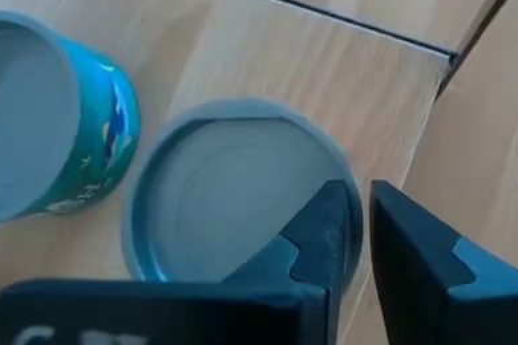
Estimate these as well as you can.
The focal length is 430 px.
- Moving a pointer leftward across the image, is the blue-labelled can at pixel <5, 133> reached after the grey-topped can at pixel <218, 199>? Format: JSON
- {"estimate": "yes"}
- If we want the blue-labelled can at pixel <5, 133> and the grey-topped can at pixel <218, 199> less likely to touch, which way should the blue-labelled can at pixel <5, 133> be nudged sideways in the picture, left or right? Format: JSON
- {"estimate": "left"}
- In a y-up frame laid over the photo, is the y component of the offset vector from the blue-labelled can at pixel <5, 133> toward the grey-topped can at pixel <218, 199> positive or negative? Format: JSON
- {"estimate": "negative"}
